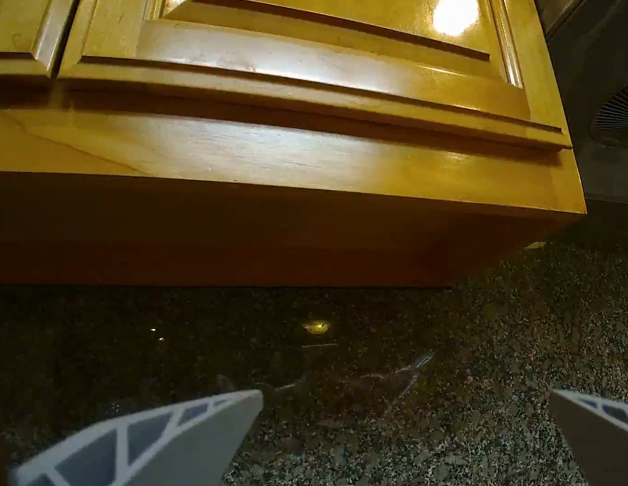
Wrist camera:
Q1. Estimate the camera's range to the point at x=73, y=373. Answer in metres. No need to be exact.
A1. 0.50 m.

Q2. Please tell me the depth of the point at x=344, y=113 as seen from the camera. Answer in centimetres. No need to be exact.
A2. 34 cm.

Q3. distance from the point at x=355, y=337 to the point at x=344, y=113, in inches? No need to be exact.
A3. 13 in.

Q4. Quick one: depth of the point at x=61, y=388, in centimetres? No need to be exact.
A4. 49 cm.

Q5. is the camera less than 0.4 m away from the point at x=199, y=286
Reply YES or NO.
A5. NO.

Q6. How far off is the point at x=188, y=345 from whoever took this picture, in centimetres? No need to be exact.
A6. 53 cm.

